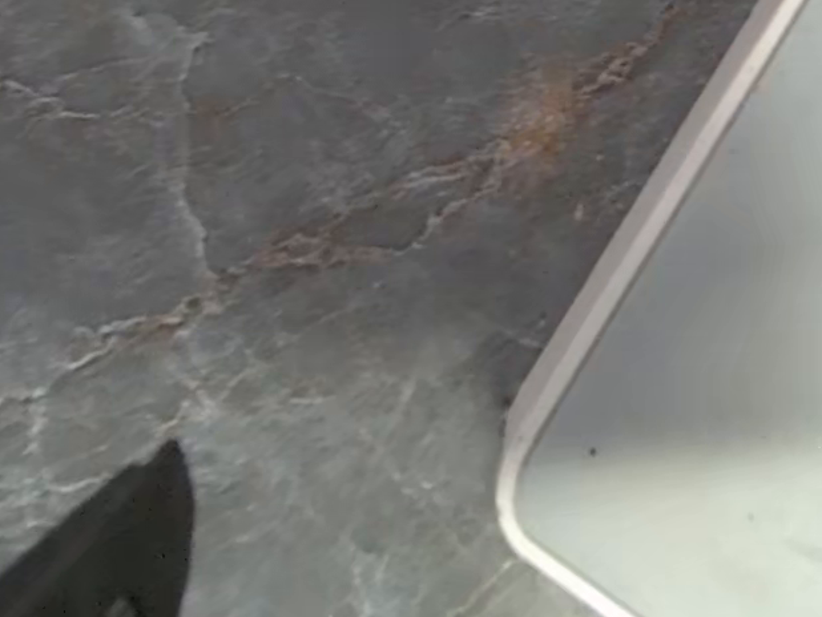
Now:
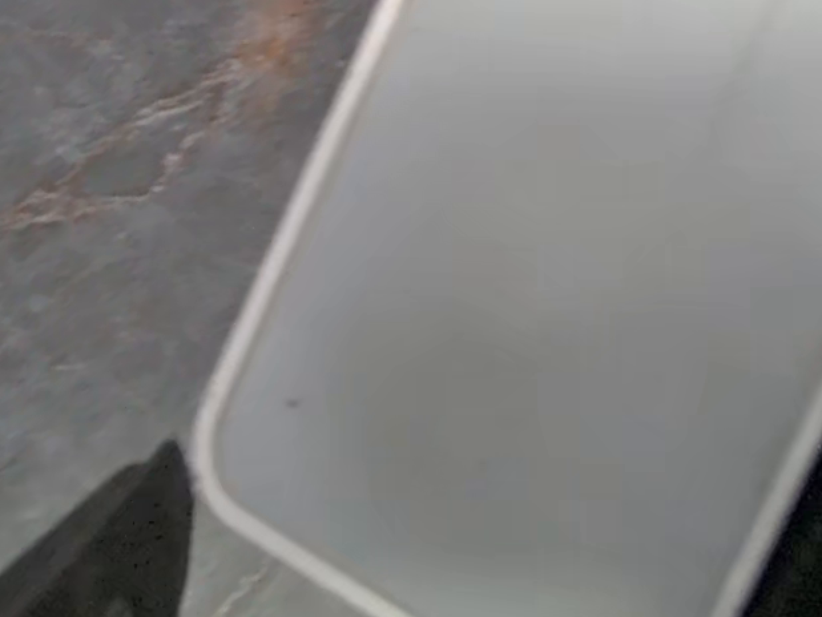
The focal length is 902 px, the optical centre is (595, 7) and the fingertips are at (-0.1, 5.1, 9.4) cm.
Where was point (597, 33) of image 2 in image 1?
out of view
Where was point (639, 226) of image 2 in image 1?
out of view
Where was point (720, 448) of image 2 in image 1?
out of view
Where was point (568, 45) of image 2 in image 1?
out of view
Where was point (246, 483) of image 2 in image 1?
[539, 520]
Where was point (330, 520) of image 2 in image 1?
[611, 556]
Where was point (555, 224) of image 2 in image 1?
out of view
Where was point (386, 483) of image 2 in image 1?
[664, 527]
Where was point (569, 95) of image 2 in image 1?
out of view
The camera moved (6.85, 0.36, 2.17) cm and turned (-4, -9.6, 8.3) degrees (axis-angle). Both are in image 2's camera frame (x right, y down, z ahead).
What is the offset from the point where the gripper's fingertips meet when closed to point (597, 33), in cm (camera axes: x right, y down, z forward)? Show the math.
Same point in image 1: out of view, so can't triangulate
Depth by eye ~ 11.0 cm
Right of the camera = (x - centre x) * depth / focal length = (597 - 595) * 11.0 / 902 = 0.0 cm
Down from the camera = (y - centre y) * depth / focal length = (33 - 7) * 11.0 / 902 = 0.3 cm
From the fingertips = (right, down, depth) - fingertips = (0.0, 0.3, 11.0) - (-0.1, 5.1, 9.4) = (0.1, -4.8, 1.6) cm
Would the fingertips close on that exact spot? no
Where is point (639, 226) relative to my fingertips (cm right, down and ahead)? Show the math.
Same point in image 1: out of view, so can't triangulate
Depth by eye ~ 10.9 cm
Right of the camera = (x - centre x) * depth / focal length = (639 - 595) * 10.9 / 902 = 0.5 cm
Down from the camera = (y - centre y) * depth / focal length = (226 - 7) * 10.9 / 902 = 2.6 cm
From the fingertips = (right, down, depth) - fingertips = (0.5, 2.6, 10.9) - (-0.1, 5.1, 9.4) = (0.6, -2.5, 1.5) cm
Would the fingertips close on that exact spot? no
